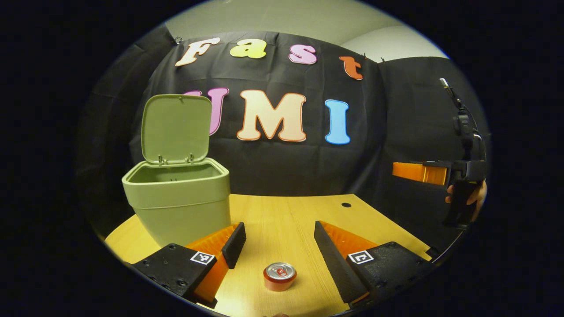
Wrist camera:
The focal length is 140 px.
[request] Which is further off, the spot at <299, 170> or the wooden desk seen at <282, 220>?
[reply] spot at <299, 170>
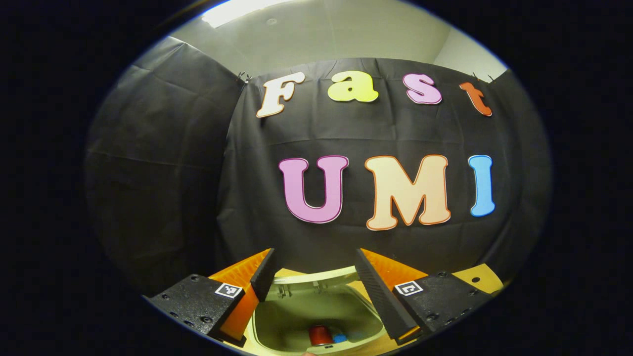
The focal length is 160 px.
[request] Which is further off, the spot at <409, 82> or the spot at <293, 86>?
[reply] spot at <293, 86>
